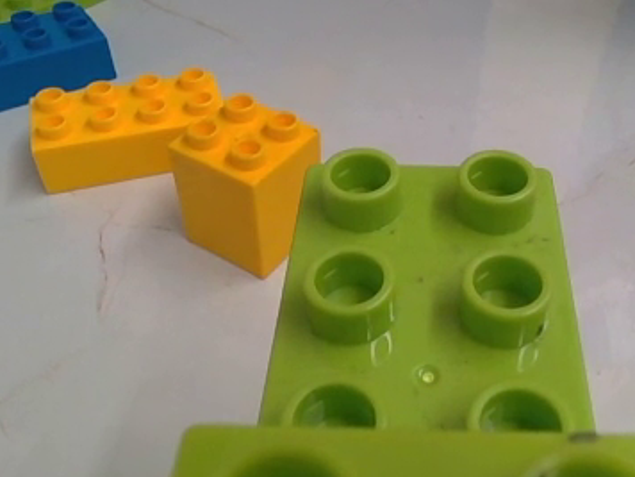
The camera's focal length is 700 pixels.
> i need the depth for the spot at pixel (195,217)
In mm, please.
Estimated at 222 mm.
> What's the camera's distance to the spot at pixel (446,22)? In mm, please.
It's about 337 mm away.
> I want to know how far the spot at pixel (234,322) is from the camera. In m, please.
Depth: 0.209 m.
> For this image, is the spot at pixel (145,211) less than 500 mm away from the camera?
Yes.
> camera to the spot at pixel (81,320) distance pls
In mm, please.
The depth is 212 mm.
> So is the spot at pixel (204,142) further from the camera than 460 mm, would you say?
No.
